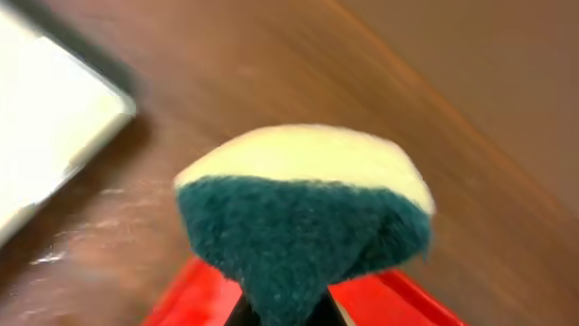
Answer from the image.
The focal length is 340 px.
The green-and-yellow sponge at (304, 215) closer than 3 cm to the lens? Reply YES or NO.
NO.
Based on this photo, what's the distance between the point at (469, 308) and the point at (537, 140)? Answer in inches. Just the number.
8.5
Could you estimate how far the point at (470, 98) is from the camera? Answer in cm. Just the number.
41.2
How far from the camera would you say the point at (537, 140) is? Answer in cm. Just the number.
41.0
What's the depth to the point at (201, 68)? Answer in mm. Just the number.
325
